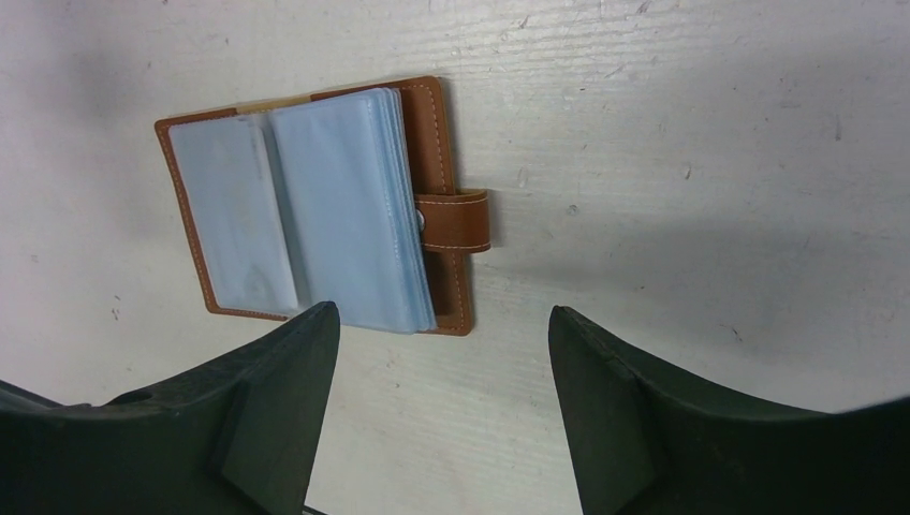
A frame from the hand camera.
<question>Checking: how far is the brown cover @ (453, 209) from my camera right now?</question>
<answer>Approx. 16.8 cm.</answer>
<question>Could you tell me how far to the left or right the brown cover @ (453, 209) is from the fingers?</question>
<answer>Right by 0.4 cm.</answer>
